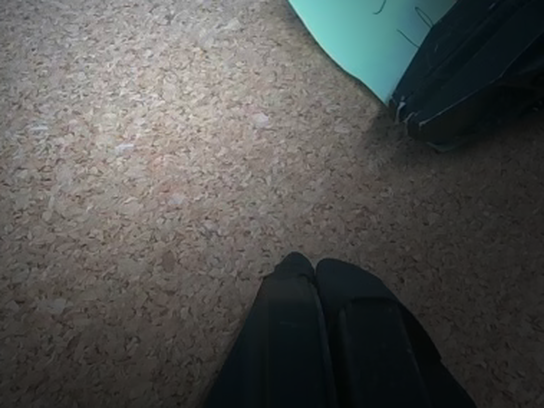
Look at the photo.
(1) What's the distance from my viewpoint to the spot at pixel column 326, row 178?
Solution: Approx. 12.3 centimetres
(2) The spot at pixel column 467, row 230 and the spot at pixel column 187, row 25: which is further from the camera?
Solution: The spot at pixel column 187, row 25
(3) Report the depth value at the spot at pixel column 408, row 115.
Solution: Approx. 11.7 centimetres
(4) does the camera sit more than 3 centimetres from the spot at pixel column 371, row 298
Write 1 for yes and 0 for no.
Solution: 1
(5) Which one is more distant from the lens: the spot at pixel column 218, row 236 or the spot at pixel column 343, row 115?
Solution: The spot at pixel column 343, row 115
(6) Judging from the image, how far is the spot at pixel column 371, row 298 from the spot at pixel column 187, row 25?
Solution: Approx. 10.0 centimetres
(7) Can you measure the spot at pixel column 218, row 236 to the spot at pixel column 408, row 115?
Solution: Approx. 4.6 centimetres
